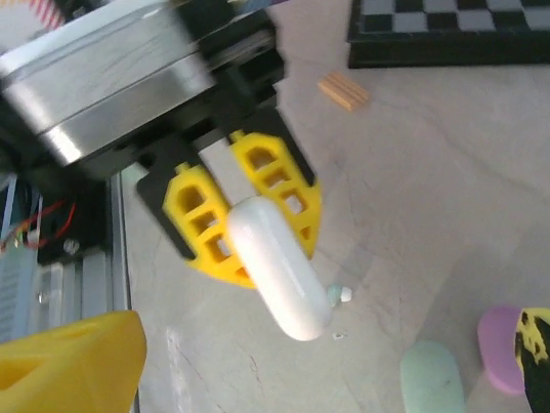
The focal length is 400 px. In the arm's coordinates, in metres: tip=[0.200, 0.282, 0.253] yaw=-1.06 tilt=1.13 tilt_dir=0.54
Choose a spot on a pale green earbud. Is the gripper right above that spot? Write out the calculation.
Pale green earbud: pixel (337, 293)
Spot straight below the gripper: below the image
Gap right in the image ≈ -0.009 m
Gap up in the image ≈ 0.105 m
Image right, in the arm's axes = (cos(yaw), sin(yaw)) = (cos(-1.06), sin(-1.06)) = (0.489, -0.872)
Image up, in the arm's axes = (-sin(yaw), cos(yaw)) = (0.872, 0.489)
Move = gap right × image right + gap up × image up = -0.009 × (0.489, -0.872) + 0.105 × (0.872, 0.489) = (0.087, 0.059) m
Goal = tip + move = (0.200, 0.282) + (0.087, 0.059) = (0.287, 0.341) m
Length of the move = √(0.087² + 0.059²) = 0.105 m
Lined up (within 0.02 m)? 0.105 ≥ 0.02, so no
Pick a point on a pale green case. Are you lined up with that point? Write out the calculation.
Pale green case: pixel (432, 383)
Spot straight below the gripper: below the image
Gap right in the image ≈ 0.057 m
Gap up in the image ≈ 0.030 m
Image right, in the arm's axes = (cos(yaw), sin(yaw)) = (cos(-1.06), sin(-1.06)) = (0.489, -0.872)
Image up, in the arm's axes = (-sin(yaw), cos(yaw)) = (0.872, 0.489)
Move = gap right × image right + gap up × image up = 0.057 × (0.489, -0.872) + 0.030 × (0.872, 0.489) = (0.054, -0.035) m
Goal = tip + move = (0.200, 0.282) + (0.054, -0.035) = (0.254, 0.247) m
Length of the move = √(0.054² + (-0.035)²) = 0.064 m
Lined up (within 0.02 m)? 0.064 ≥ 0.02, so no
